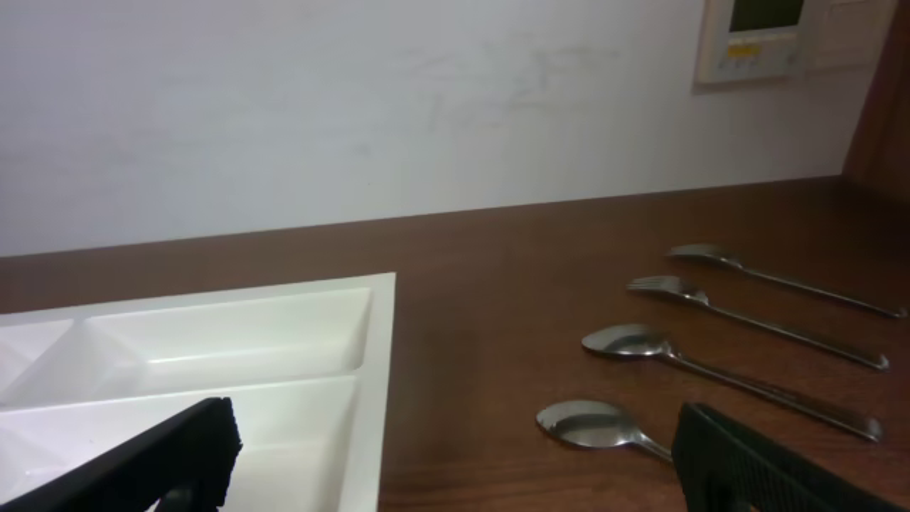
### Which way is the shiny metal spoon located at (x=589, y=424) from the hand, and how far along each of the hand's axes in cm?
right by 9.1 cm, then down by 15.9 cm, then forward by 16.0 cm

